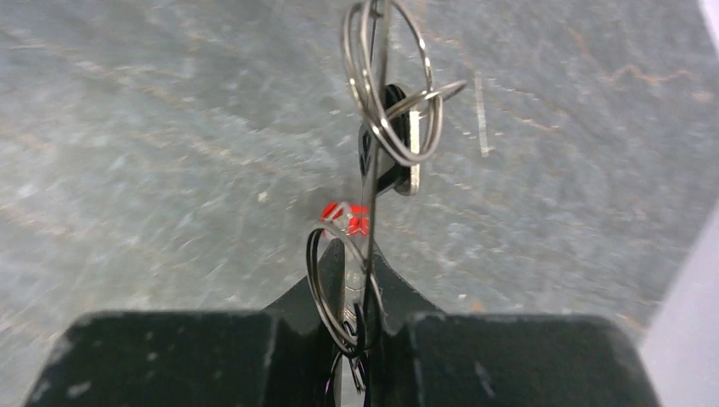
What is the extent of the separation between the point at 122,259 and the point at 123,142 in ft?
0.21

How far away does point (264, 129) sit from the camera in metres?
0.23

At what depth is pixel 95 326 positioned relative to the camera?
0.03m

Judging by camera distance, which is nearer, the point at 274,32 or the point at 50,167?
the point at 50,167

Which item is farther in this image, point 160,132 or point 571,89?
point 571,89

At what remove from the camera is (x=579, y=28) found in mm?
336

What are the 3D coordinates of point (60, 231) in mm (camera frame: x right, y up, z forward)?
(-159, -14, 194)

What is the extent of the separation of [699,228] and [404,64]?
0.47 metres

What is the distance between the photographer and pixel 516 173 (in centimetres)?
32.5

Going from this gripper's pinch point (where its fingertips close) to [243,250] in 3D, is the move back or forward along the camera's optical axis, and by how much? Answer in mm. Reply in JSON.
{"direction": "forward", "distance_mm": 86}

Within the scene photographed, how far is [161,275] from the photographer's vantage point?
21.7 centimetres

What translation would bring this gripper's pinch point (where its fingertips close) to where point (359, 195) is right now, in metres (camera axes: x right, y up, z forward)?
(0.003, 0.023, 0.114)

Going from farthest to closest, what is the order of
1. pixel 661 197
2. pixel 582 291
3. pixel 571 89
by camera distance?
pixel 661 197 > pixel 582 291 > pixel 571 89

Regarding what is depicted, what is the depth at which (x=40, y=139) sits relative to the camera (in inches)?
7.34

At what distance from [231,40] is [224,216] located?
0.11 m

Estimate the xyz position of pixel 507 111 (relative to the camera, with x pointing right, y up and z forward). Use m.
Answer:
(0.128, 0.080, 0.312)

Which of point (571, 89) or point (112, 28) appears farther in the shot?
point (571, 89)

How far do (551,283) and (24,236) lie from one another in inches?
16.12

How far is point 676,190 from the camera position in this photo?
1.430 feet

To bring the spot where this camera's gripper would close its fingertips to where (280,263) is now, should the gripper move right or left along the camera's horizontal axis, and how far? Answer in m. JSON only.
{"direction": "left", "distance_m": 0.050}

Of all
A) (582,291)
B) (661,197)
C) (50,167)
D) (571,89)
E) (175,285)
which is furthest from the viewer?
(661,197)

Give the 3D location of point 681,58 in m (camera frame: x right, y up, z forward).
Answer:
(0.363, 0.165, 0.408)

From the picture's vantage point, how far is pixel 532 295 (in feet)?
1.15

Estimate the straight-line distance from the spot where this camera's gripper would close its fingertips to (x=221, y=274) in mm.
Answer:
120

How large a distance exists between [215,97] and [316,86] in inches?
2.52

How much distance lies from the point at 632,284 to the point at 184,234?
0.47 metres

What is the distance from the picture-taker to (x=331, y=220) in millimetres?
254
